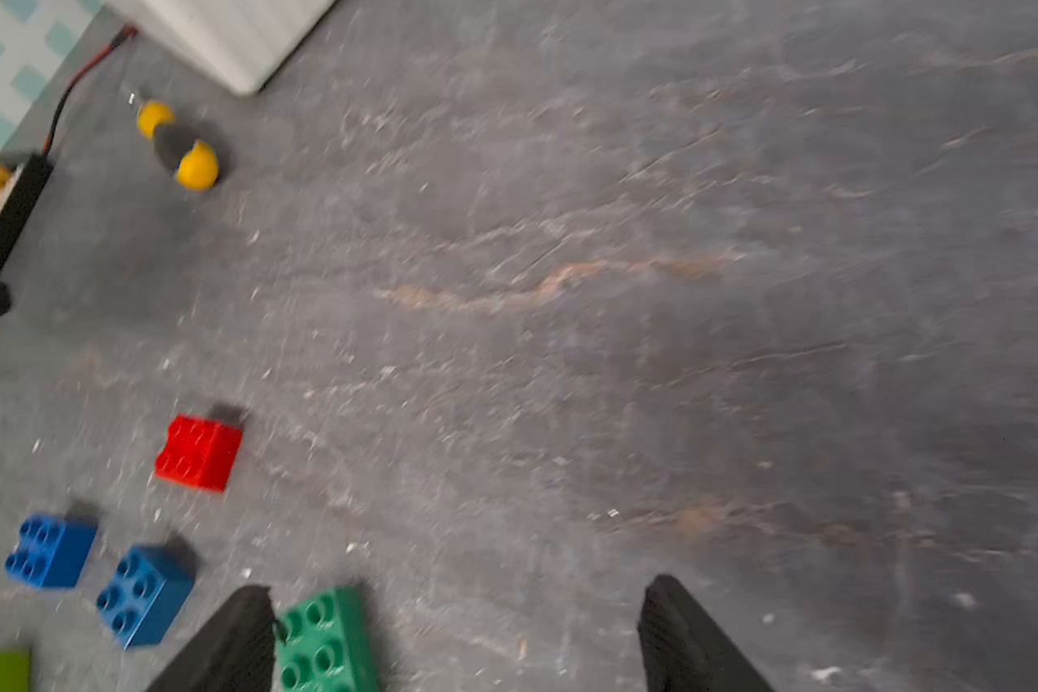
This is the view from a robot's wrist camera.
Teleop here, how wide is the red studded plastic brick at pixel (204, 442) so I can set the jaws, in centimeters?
3.5
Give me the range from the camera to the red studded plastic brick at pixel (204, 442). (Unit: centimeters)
28.4
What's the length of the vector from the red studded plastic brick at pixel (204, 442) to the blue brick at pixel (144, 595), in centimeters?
7.0
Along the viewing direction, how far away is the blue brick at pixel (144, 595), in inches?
10.3
